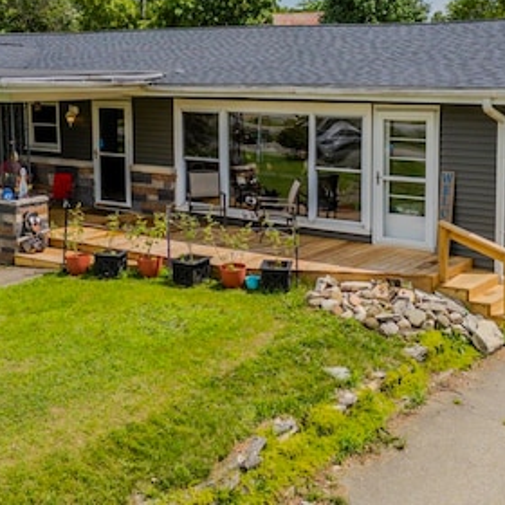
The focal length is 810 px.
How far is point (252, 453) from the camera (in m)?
5.89
